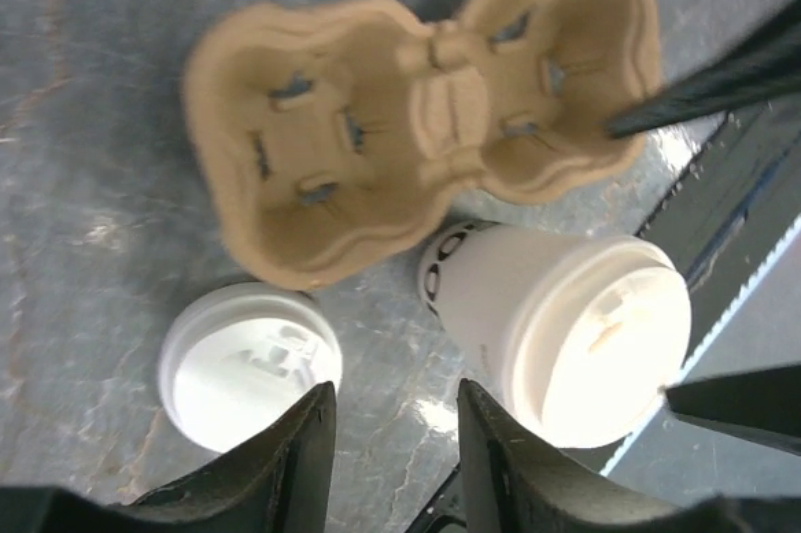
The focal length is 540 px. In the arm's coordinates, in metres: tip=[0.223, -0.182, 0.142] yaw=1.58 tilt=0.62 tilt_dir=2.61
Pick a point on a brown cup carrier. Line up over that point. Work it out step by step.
Brown cup carrier: pixel (343, 117)
Spot straight below the gripper: (303, 271)
Error right in the image ≈ 0.023 m
Error up in the image ≈ 0.073 m
Image right, in the arm's axes = (cos(yaw), sin(yaw)) = (cos(1.58), sin(1.58)) = (-0.009, 1.000)
Image up, in the arm's axes = (-sin(yaw), cos(yaw)) = (-1.000, -0.009)
Move = error right × image right + error up × image up = 0.023 × (-0.009, 1.000) + 0.073 × (-1.000, -0.009) = (-0.073, 0.022) m
Target = tip + move = (0.223, -0.182) + (-0.073, 0.022) = (0.150, -0.160) m
Distance to move = √((-0.073)² + 0.022²) = 0.076 m
Lined up already (within 0.02 m)? 0.076 ≥ 0.02, so no
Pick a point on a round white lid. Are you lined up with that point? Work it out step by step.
Round white lid: pixel (251, 345)
Spot straight below the gripper: (303, 271)
Error right in the image ≈ -0.030 m
Error up in the image ≈ -0.027 m
Image right, in the arm's axes = (cos(yaw), sin(yaw)) = (cos(1.58), sin(1.58)) = (-0.009, 1.000)
Image up, in the arm's axes = (-sin(yaw), cos(yaw)) = (-1.000, -0.009)
Move = error right × image right + error up × image up = -0.030 × (-0.009, 1.000) + (-0.027) × (-1.000, -0.009) = (0.027, -0.030) m
Target = tip + move = (0.223, -0.182) + (0.027, -0.030) = (0.250, -0.212) m
Distance to move = √(0.027² + (-0.030)²) = 0.040 m
Lined up (within 0.02 m)? 0.040 ≥ 0.02, so no
